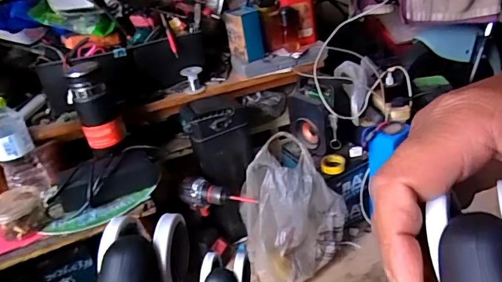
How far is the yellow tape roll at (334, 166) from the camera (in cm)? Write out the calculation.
Opposite edges: (320, 165), (345, 165)
Physical span ~ 6.1 cm
Apparent span = 345 - 320 = 25 px
Focal length ~ 440 px
Distance from the camera = focal length * physical span / apparent span = 440 * 6.1 / 25 = 107.4 cm
